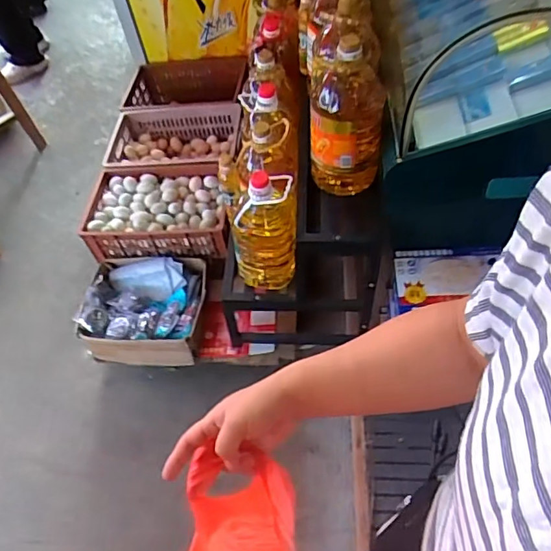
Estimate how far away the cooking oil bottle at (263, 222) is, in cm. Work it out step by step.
Edges: (262, 170), (262, 290)
Physical size ≈ 29.6 cm
Apparent size = 290 - 170 = 120 px
Focal length ≈ 520 px
Distance from the camera = focal length · physical size / apparent size = 520 · 29.6 / 120 = 128.3 cm
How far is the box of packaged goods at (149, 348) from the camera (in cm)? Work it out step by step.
Edges: (75, 328), (200, 327)
Physical size ≈ 38.8 cm
Apparent size = √((200 - 75)² + (328 - 327)²) = 125 px
Distance from the camera = focal length · physical size / apparent size = 520 · 38.8 / 125 = 161.4 cm
